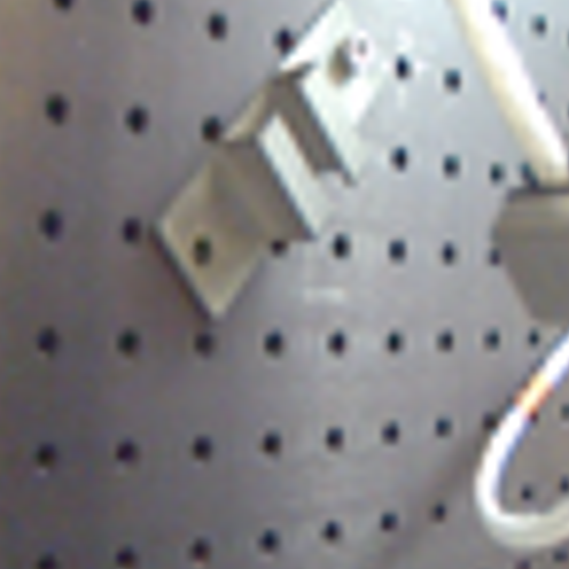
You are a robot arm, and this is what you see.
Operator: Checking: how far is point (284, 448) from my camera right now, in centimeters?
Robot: Approximately 26.4 cm
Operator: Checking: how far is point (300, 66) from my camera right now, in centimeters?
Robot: Approximately 23.7 cm
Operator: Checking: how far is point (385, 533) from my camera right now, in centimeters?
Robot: Approximately 28.6 cm
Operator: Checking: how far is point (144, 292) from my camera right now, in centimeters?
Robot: Approximately 23.8 cm
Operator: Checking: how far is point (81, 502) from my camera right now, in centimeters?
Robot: Approximately 22.9 cm
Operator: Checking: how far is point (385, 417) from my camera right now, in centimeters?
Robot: Approximately 28.4 cm
